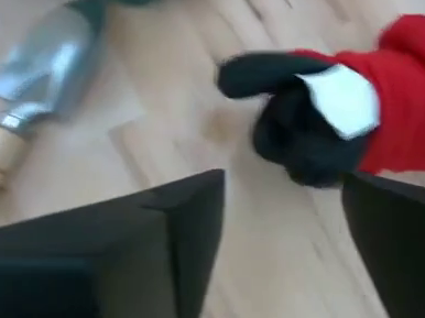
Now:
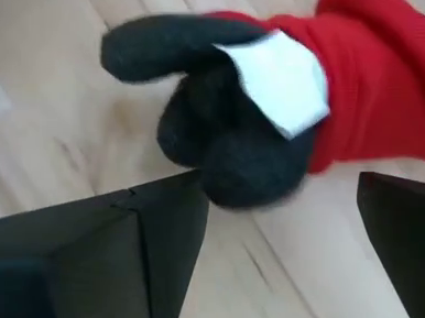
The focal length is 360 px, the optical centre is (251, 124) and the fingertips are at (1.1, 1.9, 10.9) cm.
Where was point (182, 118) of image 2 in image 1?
[268, 124]
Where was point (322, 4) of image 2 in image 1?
[379, 42]
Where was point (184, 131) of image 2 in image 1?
[268, 133]
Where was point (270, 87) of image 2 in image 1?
[333, 104]
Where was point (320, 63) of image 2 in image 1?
[374, 88]
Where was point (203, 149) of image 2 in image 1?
[283, 144]
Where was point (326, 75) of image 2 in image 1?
[378, 97]
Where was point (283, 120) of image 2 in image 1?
[341, 126]
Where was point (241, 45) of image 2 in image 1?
[314, 74]
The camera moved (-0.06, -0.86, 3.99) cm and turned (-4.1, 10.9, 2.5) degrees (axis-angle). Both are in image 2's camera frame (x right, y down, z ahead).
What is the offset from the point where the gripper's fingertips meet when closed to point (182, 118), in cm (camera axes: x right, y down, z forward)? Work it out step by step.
Same point in image 1: (268, 124)
Lens distortion: small
Corrected for the turn = (268, 124) rotated by (4.1, -10.9, -2.5) degrees = (199, 99)
Disparity in y = 99 - 118 = -19 px
Pixels from centre = 99 - 124 = -25 px
Depth = (focal length × move down - pixels from centre × move ahead) / disparity = (360 × (-0.86) - (-25) × 3.99) / (-19) = (-309.6 - (-99.75)) / (-19) = -209.85 / (-19) = 11.0 cm
Right of the camera = (x - centre x) × depth / focal length = (182 - 251) × 11.0 / 360 = -2.1 cm
Down from the camera = (y - centre y) × depth / focal length = (118 - 124) × 11.0 / 360 = -0.2 cm
Offset = (right, down, depth) - fingertips = (-2.1, -0.2, 11.0) - (1.1, 1.9, 10.9) = (-3.2, -2.1, 0.1) cm
Between the fingers? no
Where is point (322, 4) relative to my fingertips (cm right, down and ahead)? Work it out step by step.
Same point in image 1: (379, 42)
Lens distortion: small, but the shift is too small to rely on once the turn is undone
Depth by eye ≈ 14.6 cm
Right of the camera = (x - centre x) × depth / focal length = (322 - 251) × 14.6 / 360 = 2.9 cm
Down from the camera = (y - centre y) × depth / focal length = (4 - 124) × 14.6 / 360 = -4.9 cm
Offset = (right, down, depth) - fingertips = (2.9, -4.9, 14.6) - (1.1, 1.9, 10.9) = (1.8, -6.8, 3.7) cm
Between the fingers? no
